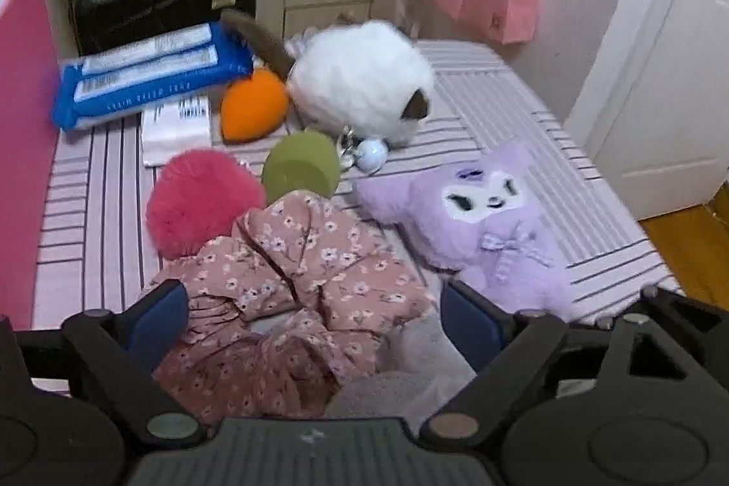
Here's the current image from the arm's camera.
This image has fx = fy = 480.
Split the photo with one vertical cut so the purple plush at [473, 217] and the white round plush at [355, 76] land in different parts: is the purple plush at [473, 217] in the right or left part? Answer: right
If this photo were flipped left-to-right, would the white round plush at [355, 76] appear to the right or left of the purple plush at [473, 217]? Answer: right
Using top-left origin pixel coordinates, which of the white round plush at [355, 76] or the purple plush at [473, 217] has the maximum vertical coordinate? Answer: the purple plush
